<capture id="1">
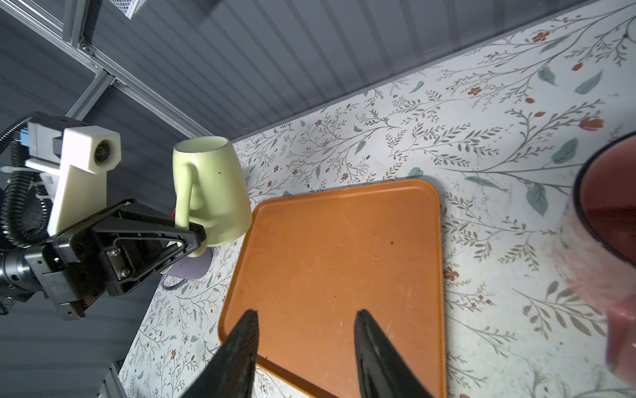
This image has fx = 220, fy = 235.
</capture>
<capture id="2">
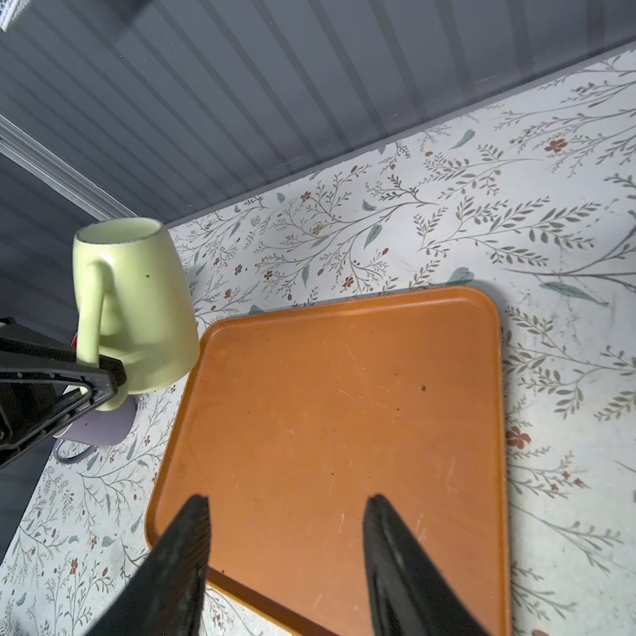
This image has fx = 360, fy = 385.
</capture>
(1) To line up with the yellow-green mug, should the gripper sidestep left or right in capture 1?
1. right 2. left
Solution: 2
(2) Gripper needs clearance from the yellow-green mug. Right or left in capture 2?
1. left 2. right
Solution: 2
